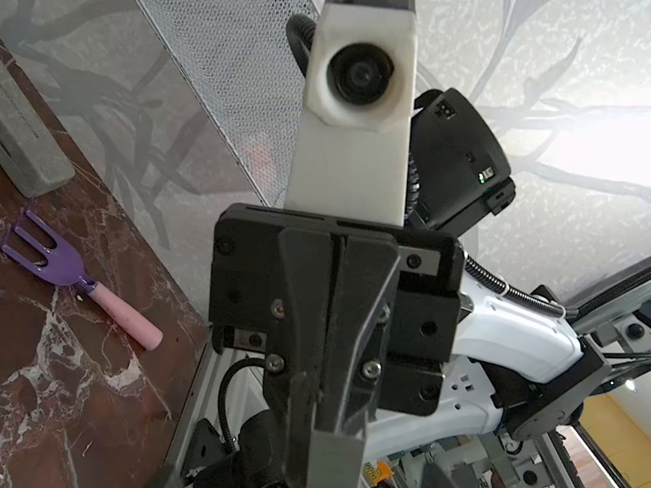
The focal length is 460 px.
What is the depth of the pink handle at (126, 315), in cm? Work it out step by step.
Physical size: about 9.9 cm
Opposite edges: (94, 287), (158, 344)
Size in pixels = sqrt((158 - 94)^2 + (344 - 287)^2) = 86 px
Depth = focal length * physical size / size in pixels = 460 * 9.9 / 86 = 53.0 cm
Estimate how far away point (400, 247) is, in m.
0.18
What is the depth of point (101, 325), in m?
0.51
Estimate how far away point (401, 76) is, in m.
0.15
